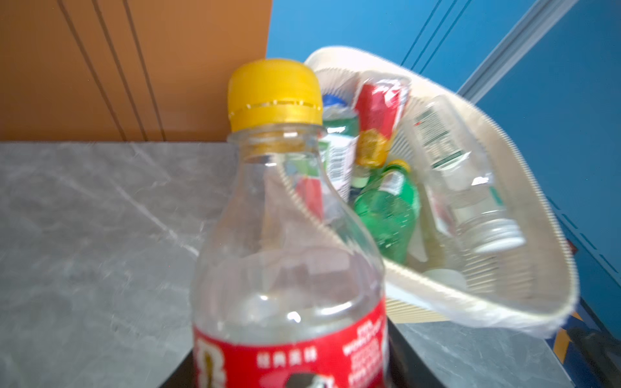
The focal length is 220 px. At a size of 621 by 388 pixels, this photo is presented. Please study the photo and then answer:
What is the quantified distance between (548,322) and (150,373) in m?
0.405

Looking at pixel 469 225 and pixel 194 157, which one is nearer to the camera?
pixel 469 225

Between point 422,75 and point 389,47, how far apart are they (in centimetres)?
15.1

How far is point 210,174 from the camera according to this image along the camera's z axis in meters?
0.463

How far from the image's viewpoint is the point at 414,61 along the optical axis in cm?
51.4

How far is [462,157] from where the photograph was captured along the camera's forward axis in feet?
0.723

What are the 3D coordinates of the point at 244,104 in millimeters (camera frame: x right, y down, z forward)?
(-20, -27, 73)

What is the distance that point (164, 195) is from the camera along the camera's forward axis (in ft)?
1.350

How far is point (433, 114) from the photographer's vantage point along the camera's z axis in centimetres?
26.4

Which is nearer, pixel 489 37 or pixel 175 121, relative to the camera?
pixel 175 121

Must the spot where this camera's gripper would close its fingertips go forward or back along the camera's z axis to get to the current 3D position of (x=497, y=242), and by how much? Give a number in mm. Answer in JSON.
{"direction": "forward", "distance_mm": 93}

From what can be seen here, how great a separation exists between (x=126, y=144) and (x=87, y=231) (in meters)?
0.180

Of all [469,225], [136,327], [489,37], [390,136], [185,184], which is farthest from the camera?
[489,37]

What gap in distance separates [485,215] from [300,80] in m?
0.215

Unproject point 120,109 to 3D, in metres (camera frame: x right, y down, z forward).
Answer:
(-0.344, -0.143, 0.410)

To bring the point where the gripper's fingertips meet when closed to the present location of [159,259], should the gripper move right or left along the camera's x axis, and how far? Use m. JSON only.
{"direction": "left", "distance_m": 0.232}

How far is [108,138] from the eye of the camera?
1.465 ft

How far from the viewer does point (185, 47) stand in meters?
0.361

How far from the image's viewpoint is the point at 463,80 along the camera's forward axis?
2.001 ft

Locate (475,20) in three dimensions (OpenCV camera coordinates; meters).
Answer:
(0.378, -0.347, 0.474)

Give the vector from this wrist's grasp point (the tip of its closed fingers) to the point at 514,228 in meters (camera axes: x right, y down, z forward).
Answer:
(0.184, -0.020, 0.093)

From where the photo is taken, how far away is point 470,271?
0.221m

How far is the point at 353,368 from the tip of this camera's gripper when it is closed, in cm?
4.6

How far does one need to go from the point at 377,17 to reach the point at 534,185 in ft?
1.223

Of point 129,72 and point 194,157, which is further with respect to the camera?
point 194,157

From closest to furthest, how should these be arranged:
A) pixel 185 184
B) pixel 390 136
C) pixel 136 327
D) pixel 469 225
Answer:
pixel 469 225
pixel 390 136
pixel 136 327
pixel 185 184

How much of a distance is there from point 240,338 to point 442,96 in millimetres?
332
